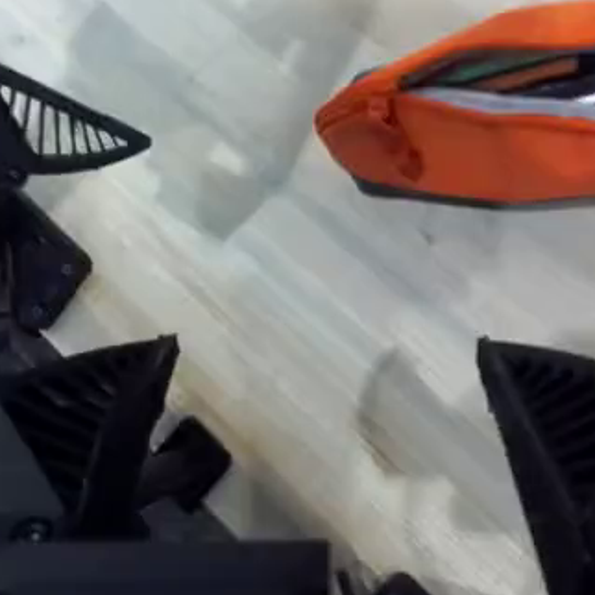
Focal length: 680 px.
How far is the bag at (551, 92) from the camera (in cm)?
33.7
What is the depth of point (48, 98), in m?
0.30
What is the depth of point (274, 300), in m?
0.45
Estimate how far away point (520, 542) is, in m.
0.40
